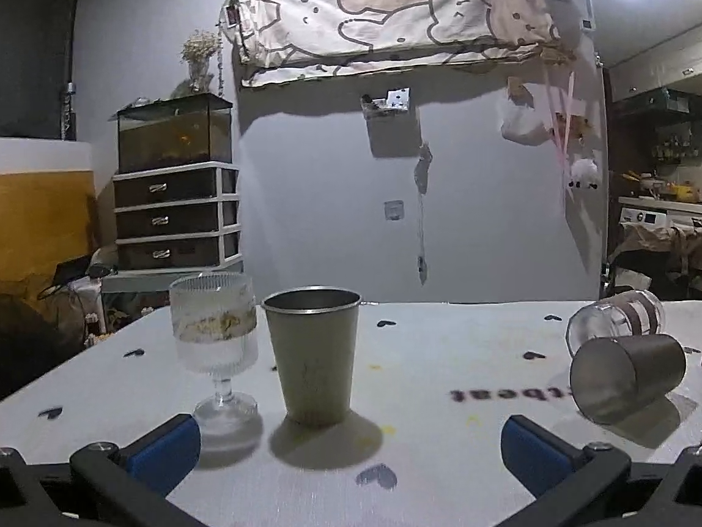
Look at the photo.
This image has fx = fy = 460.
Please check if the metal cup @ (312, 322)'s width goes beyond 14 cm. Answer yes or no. No.
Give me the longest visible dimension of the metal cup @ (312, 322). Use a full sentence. The estimate for the length of the metal cup @ (312, 322) is 11.8 cm.
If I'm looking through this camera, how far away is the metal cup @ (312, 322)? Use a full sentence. From where the picture was taken, the metal cup @ (312, 322) is about 34.3 cm away.
